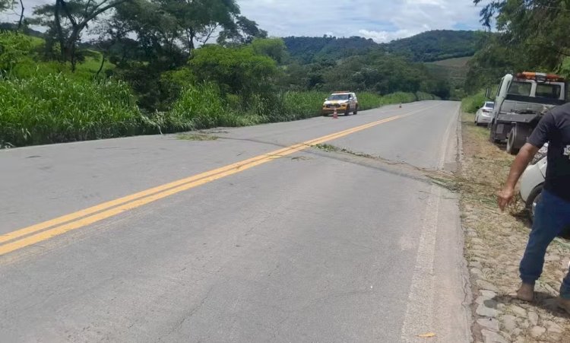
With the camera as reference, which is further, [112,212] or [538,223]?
[112,212]

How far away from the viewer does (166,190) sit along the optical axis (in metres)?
7.29

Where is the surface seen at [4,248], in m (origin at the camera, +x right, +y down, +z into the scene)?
(-2.52, 0.69, 4.57)

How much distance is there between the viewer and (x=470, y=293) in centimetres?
455

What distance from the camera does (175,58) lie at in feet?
123

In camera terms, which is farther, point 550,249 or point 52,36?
point 52,36

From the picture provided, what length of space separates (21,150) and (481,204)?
9273mm

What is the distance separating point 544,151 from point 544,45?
15798mm

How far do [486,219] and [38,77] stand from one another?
12.3 metres

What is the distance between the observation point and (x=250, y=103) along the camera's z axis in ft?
87.8

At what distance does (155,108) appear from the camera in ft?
78.6

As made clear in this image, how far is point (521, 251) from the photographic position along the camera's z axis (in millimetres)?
5926

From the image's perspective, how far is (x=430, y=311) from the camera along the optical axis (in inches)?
159

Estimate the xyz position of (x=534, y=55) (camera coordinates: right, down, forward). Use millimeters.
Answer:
(11102, -5171, 22656)

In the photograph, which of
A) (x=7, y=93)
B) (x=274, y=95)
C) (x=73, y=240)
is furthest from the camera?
(x=274, y=95)

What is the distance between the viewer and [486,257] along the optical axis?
5.62 metres

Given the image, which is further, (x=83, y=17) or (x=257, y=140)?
(x=83, y=17)

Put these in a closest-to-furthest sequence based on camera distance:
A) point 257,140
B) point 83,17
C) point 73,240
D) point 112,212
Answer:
point 73,240 → point 112,212 → point 257,140 → point 83,17

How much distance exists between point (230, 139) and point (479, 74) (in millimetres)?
56878

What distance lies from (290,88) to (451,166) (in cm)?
2479

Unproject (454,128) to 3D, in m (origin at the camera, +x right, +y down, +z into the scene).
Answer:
(9.52, -2.43, 28.55)

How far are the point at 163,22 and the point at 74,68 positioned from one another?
287 inches

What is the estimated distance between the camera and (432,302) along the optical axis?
4227 millimetres
